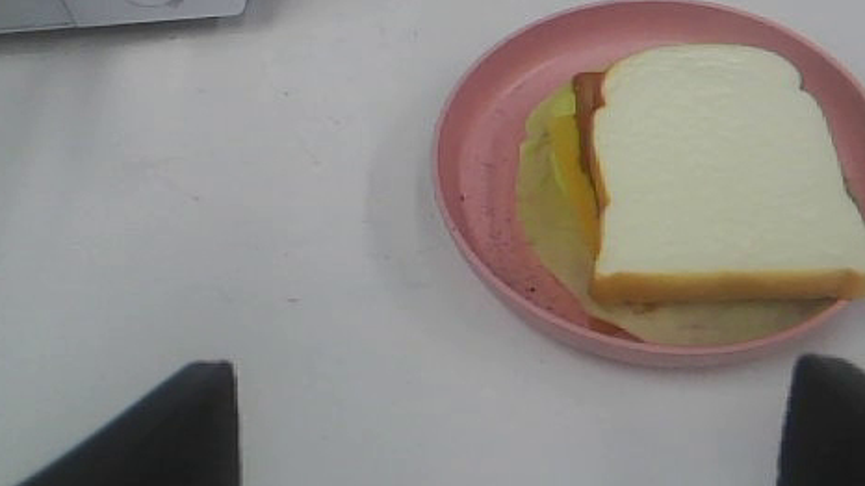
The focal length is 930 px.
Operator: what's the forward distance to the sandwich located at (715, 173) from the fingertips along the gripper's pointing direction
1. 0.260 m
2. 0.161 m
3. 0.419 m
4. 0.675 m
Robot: 1. 0.260 m
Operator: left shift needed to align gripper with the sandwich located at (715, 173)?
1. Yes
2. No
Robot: 2. No
